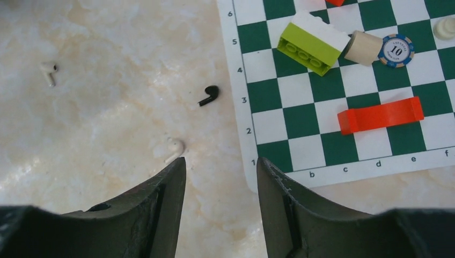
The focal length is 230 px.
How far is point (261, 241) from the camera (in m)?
0.262
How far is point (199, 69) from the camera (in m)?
0.287
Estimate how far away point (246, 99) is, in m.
0.277
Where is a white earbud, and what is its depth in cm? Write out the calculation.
Location: (48, 66)
Edges: (48, 62), (48, 84)
Size in pixels = 84 - 62 = 22 px
Real size ≈ 2.9 cm
Depth = focal length · real size / size in pixels = 230 · 2.9 / 22 = 30.3 cm
